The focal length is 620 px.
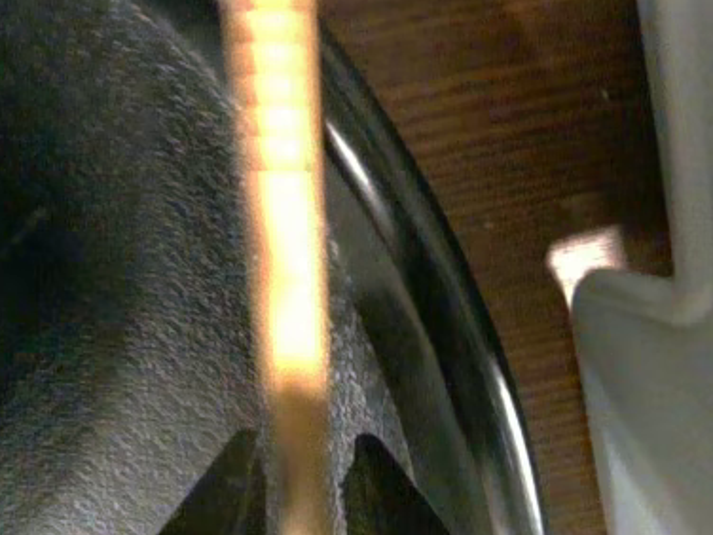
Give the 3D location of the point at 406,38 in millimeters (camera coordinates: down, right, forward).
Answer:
(-38, 8, 100)

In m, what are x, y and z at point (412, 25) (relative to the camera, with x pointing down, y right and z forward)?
(-0.040, 0.009, 0.100)

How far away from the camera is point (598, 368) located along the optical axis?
11.1cm

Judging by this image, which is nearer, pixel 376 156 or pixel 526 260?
pixel 376 156

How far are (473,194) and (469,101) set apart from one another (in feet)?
0.051

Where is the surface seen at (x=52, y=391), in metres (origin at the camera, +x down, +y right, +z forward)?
(0.022, -0.053, 0.103)

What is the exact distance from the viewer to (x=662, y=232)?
112 millimetres

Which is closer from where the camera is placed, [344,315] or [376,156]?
[376,156]

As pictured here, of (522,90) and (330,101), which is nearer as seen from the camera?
(330,101)

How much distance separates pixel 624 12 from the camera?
102 millimetres

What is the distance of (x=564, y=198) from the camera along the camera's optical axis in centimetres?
10.9

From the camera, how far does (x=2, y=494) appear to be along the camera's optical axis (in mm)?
107

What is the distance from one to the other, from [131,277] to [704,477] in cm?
9.1

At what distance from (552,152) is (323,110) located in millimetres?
45

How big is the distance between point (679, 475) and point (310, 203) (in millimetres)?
68

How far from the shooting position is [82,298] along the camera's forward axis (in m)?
0.100

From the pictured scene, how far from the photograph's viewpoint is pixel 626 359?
0.102m

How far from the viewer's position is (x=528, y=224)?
0.358 ft

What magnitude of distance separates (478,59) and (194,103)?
47 mm

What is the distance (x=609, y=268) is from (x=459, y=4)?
0.052 meters

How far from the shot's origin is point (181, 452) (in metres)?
0.109
